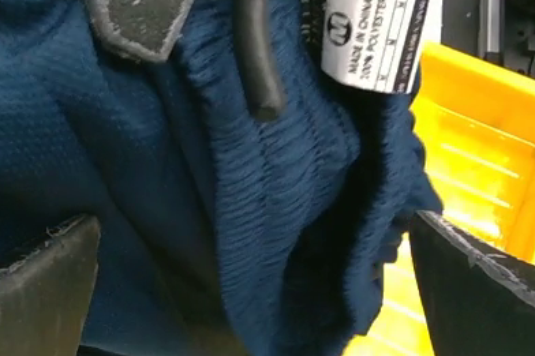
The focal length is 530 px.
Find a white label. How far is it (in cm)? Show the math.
Pixel: (374, 2)
Endpoints: (324, 17), (421, 33)
Apparent span = sqrt((421 - 324)**2 + (33 - 17)**2) = 98 px
Physical span ~ 2.3 cm
Depth = focal length * physical span / apparent span = 530 * 2.3 / 98 = 12.4 cm
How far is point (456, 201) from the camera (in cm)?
42.1
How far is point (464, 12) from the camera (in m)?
0.50
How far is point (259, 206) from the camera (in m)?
0.13
